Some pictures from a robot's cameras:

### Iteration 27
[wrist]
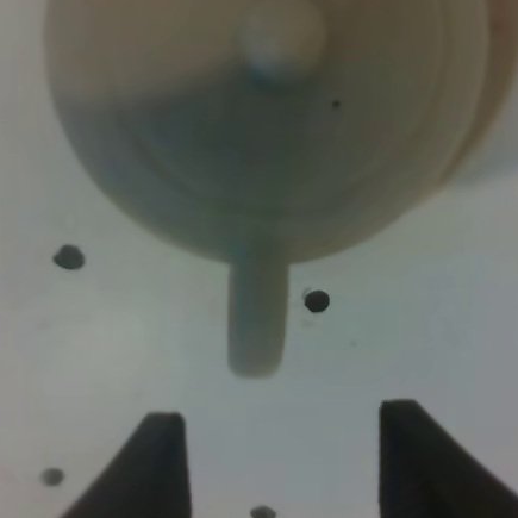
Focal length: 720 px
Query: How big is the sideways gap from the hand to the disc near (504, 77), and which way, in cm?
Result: Right by 6.7 cm.
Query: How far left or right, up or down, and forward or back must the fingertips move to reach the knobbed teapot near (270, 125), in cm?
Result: Right by 0.6 cm, up by 3.2 cm and forward by 9.1 cm.

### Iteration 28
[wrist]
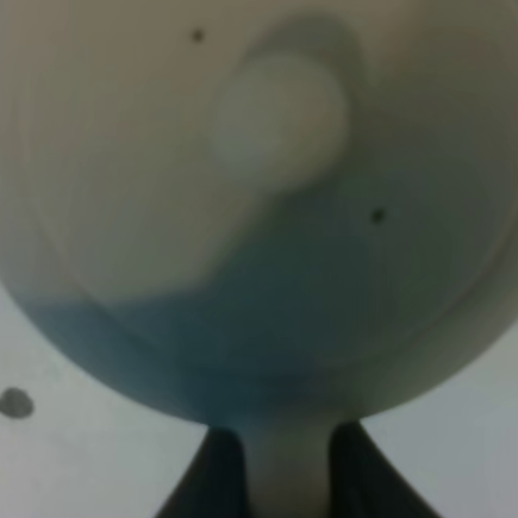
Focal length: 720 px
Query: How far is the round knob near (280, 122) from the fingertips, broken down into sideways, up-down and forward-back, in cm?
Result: Right by 0.5 cm, up by 4.4 cm and forward by 4.0 cm.
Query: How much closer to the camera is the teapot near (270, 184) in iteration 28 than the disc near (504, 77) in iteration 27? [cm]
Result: 4.8 cm.
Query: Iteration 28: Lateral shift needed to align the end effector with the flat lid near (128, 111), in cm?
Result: Left by 2.5 cm.
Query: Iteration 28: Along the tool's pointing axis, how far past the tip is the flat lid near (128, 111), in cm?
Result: Around 4.2 cm.
